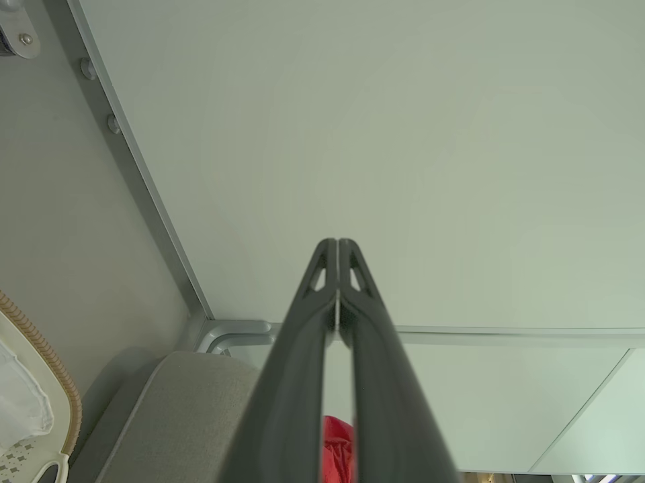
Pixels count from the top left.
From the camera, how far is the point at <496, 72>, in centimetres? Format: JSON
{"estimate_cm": 46.8}
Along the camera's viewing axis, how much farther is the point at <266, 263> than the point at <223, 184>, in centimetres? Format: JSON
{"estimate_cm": 12.7}
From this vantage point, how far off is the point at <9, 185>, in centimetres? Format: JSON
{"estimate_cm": 45.9}
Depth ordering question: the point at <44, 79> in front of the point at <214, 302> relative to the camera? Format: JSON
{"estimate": true}
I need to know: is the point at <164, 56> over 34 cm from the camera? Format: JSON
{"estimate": true}
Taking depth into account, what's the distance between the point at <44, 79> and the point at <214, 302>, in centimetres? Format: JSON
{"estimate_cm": 60.0}
